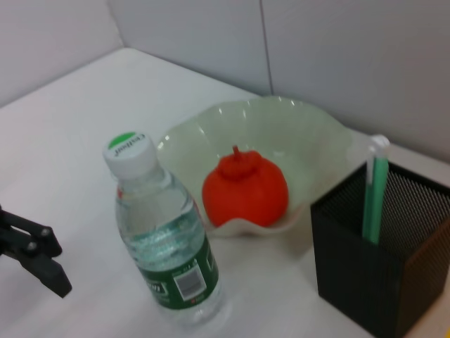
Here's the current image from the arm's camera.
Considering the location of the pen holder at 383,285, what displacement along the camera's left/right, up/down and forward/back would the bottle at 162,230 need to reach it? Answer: 0.146 m to the right, 0.032 m down, 0.021 m back
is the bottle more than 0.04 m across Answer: Yes
